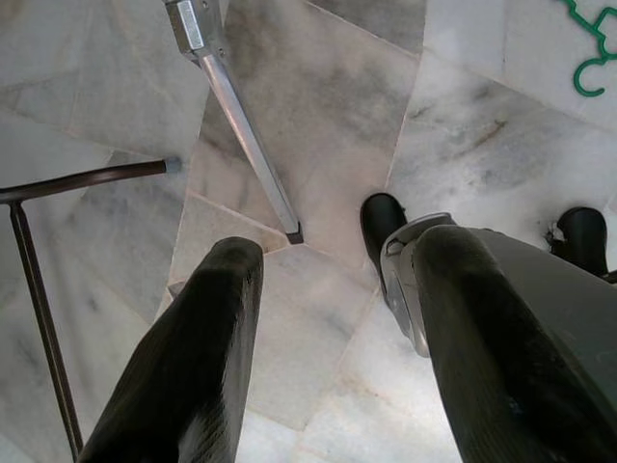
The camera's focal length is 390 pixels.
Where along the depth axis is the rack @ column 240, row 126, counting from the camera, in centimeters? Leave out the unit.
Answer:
38.3
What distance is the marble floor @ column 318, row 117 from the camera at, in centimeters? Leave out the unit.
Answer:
61.2
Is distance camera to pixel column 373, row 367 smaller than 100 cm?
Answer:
yes
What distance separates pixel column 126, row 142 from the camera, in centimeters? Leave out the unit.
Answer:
65.2
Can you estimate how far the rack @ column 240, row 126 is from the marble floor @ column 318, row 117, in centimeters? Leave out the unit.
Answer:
25.4
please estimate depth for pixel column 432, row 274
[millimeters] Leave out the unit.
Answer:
90
